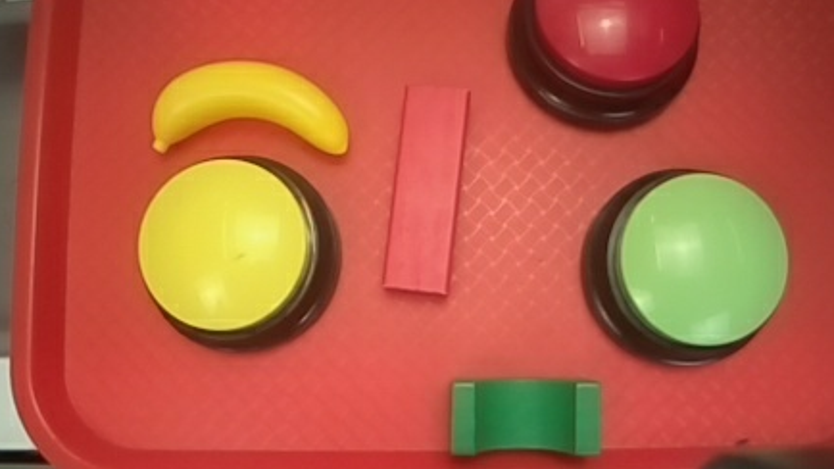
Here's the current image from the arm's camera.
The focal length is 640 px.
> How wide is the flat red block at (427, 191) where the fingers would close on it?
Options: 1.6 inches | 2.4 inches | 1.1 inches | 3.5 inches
1.1 inches
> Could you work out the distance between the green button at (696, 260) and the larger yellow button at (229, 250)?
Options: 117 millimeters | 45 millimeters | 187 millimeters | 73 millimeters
187 millimeters
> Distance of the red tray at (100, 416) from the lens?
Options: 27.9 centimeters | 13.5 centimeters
27.9 centimeters
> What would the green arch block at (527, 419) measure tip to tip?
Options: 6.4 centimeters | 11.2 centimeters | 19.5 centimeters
6.4 centimeters
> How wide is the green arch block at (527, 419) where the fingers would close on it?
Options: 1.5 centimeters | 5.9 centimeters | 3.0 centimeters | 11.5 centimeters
3.0 centimeters
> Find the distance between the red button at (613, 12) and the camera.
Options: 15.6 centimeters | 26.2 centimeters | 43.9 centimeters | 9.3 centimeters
26.2 centimeters
